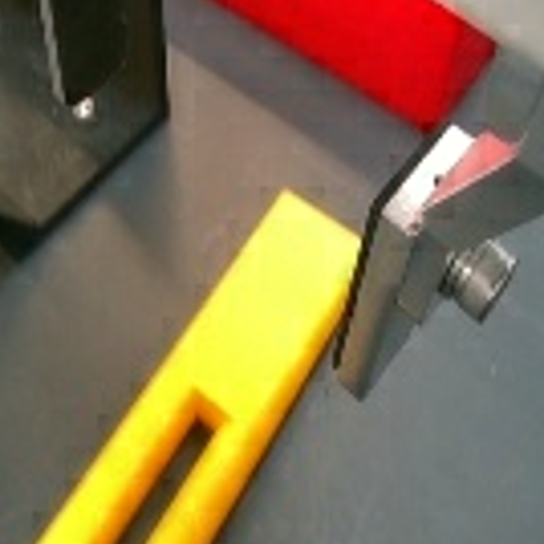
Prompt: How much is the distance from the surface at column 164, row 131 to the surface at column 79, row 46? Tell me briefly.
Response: Approximately 11.8 cm.

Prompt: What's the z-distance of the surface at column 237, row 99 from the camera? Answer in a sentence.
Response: The surface at column 237, row 99 sits about 30.0 cm away.

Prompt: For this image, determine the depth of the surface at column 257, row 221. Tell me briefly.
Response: Looks like 26.3 cm.

